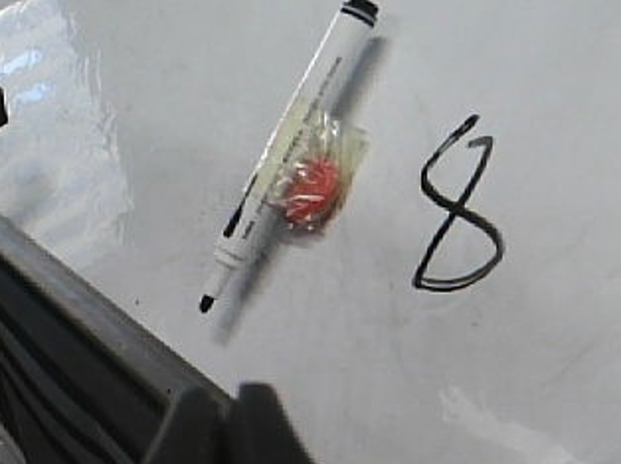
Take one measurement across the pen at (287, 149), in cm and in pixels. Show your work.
True span ≈ 14.9 cm
Edges: (202, 313), (365, 1)
Span in the image = √((365 - 202)² + (313 - 1)²) = 352 px
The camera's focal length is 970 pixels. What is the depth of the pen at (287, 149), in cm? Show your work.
Distance from the camera = focal length × true span / span in the image = 970 × 14.9 / 352 = 41.1 cm
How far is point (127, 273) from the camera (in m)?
0.49
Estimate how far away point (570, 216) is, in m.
0.30
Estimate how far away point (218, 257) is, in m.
0.42
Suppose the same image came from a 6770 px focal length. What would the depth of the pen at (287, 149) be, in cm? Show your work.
Distance from the camera = focal length × true span / span in the image = 6770 × 14.9 / 352 = 286.6 cm
